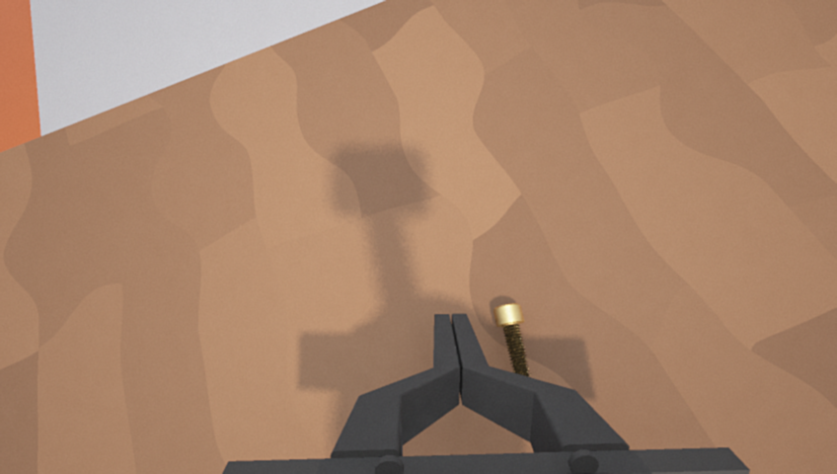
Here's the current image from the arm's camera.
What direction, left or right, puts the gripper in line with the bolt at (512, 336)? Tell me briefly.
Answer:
Going by the photo, right.
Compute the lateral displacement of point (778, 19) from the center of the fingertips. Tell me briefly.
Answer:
Just about 5.8 inches right.
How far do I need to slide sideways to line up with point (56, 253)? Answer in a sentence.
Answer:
That's 6.3 inches left.
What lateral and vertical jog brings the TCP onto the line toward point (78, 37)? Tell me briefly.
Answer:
Just 7.5 inches left and 4.2 inches up.
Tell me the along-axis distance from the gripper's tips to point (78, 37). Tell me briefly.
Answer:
Approx. 4.9 inches.
